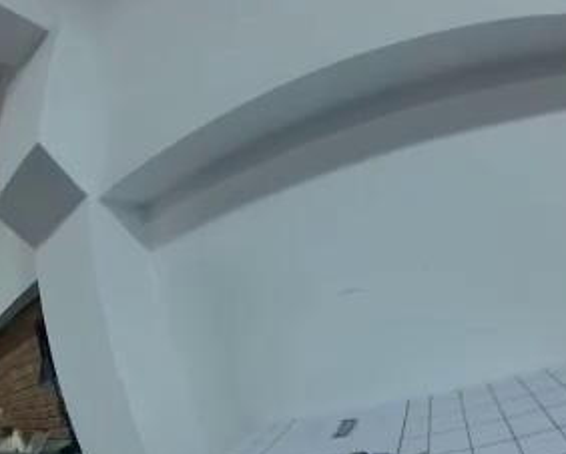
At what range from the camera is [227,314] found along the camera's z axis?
31.35 inches

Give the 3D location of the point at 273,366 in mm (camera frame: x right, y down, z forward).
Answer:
(-35, 343, 717)

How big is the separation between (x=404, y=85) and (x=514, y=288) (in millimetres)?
530

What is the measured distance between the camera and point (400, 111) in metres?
0.676

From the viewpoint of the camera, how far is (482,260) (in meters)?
0.540

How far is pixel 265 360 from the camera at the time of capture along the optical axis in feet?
2.391

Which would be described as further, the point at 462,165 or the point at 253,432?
the point at 253,432

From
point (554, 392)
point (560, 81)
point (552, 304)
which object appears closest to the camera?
point (554, 392)

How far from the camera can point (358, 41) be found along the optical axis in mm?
582

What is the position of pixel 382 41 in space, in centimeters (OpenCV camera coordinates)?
(17.1, -37.5, 56.0)

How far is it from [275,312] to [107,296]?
44.8 centimetres

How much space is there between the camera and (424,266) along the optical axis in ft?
1.949

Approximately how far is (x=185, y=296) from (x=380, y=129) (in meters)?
0.674

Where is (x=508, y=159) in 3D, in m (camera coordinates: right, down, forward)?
(0.471, -0.174, 0.549)

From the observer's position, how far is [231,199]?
2.747 feet

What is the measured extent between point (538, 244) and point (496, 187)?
0.154 m

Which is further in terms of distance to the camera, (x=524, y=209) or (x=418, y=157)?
(x=418, y=157)

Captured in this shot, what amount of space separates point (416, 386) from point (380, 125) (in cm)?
61.0

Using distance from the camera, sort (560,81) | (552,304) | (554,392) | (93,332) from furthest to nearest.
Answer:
1. (93,332)
2. (560,81)
3. (552,304)
4. (554,392)

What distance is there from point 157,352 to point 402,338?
2.210ft

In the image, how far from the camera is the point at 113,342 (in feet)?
2.402

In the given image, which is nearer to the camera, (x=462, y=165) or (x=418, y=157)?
(x=462, y=165)

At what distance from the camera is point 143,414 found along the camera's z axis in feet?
2.274
